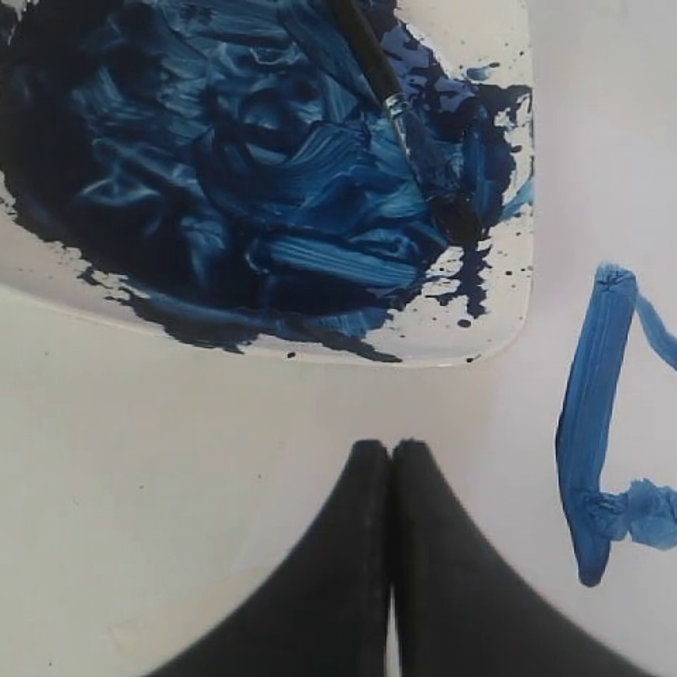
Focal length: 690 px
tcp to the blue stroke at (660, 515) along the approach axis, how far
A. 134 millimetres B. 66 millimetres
A.
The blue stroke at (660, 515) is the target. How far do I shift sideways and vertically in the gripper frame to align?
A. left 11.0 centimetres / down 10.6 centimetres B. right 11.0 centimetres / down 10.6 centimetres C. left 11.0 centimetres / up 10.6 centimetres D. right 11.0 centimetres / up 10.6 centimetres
B.
